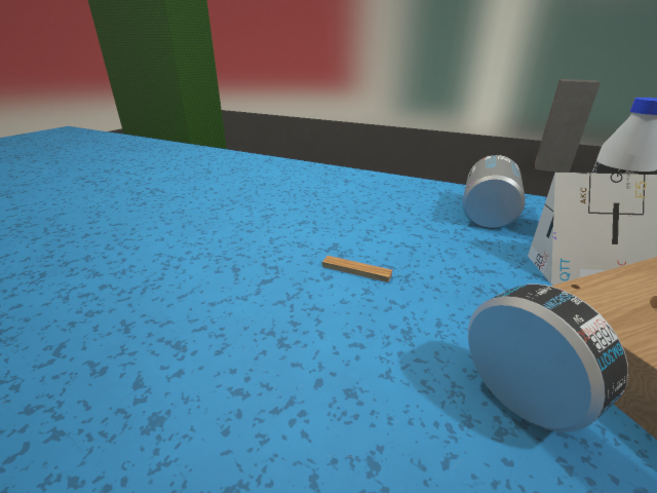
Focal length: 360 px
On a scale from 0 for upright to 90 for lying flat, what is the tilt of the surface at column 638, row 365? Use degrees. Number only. 1
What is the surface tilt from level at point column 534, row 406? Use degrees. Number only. 90
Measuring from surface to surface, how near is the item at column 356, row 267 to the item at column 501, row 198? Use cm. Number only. 16.9
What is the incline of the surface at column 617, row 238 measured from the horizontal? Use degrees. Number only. 60
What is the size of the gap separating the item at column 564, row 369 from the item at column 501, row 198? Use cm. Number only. 23.5
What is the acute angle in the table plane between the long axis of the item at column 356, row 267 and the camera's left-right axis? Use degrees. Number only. 23
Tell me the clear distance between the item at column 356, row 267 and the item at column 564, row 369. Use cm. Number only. 11.7
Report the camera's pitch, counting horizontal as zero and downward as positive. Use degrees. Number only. 29
